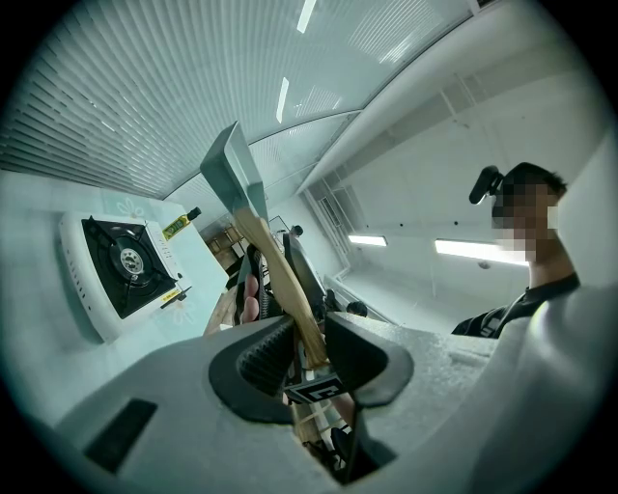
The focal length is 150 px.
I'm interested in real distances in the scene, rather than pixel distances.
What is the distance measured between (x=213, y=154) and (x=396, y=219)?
116.25 inches

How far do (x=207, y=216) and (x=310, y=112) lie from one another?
1.350 m

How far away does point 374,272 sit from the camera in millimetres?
3778

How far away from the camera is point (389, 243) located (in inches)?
115.99

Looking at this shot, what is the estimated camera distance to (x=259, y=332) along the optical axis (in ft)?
0.257

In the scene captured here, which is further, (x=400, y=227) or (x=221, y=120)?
(x=400, y=227)

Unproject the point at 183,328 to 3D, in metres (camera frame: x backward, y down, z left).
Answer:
(-0.335, 0.261, 0.393)

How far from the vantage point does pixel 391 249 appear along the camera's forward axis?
298.2cm

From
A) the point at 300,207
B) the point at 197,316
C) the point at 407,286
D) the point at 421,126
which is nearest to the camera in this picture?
the point at 197,316

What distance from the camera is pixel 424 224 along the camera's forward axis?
200.0 cm

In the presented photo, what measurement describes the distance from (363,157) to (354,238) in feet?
5.555

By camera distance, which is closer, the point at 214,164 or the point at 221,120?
the point at 214,164

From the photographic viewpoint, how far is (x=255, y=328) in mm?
83

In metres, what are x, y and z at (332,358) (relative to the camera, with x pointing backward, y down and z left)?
(-0.094, 0.086, -0.017)

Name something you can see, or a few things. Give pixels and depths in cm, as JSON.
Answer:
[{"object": "pan", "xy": [231, 178], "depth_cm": 9.9}, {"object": "handle", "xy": [275, 276], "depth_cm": 9.8}]

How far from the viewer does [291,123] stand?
726mm

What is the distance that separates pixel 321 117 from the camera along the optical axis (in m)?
0.812

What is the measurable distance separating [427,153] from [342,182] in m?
1.920
